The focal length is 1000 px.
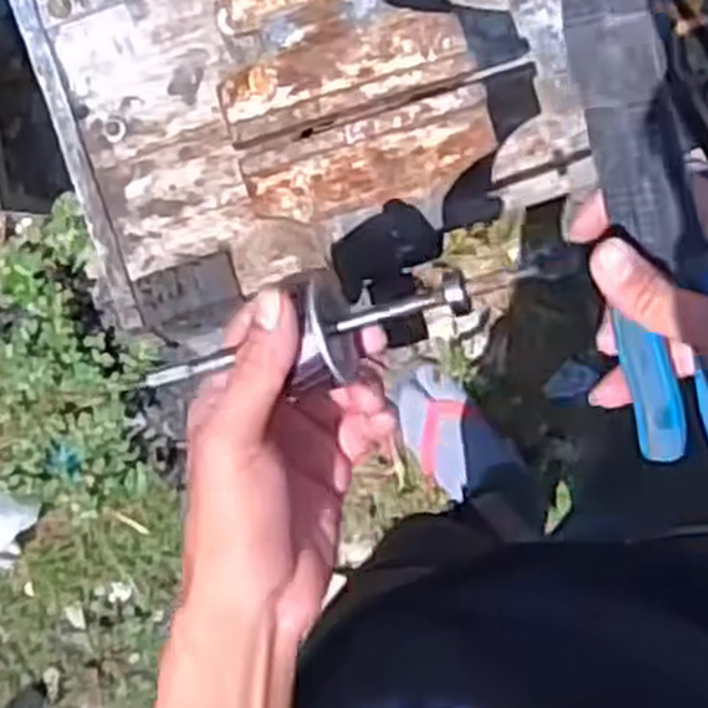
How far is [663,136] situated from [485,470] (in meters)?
0.999

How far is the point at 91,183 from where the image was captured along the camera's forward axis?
756mm

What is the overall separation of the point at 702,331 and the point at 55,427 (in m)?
1.116

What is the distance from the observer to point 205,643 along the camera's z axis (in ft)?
1.364

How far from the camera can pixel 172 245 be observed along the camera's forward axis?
0.759 meters

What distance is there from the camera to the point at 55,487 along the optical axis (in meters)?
1.385

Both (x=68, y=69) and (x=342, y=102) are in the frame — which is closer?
(x=342, y=102)

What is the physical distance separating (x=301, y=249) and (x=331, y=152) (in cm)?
18.4

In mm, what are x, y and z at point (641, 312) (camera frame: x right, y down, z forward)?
(119, -18, 419)

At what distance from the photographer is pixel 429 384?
4.385 ft

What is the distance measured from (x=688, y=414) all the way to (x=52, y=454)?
3.568ft

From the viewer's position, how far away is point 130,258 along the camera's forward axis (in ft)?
2.490

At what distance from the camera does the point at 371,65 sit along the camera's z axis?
1.903 feet

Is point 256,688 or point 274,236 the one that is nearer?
point 256,688

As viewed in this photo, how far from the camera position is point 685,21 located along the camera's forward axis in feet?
2.425

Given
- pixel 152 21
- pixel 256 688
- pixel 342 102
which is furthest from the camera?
pixel 152 21

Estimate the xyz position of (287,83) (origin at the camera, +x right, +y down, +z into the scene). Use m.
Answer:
(-0.040, -0.163, 0.583)

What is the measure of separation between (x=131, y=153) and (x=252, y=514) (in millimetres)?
427

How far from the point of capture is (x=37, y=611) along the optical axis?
4.786ft

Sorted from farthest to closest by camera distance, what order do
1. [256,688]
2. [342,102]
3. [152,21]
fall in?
[152,21] → [342,102] → [256,688]

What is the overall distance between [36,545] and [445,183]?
1051mm

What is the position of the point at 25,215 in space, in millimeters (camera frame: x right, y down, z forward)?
(-457, -193, 1354)
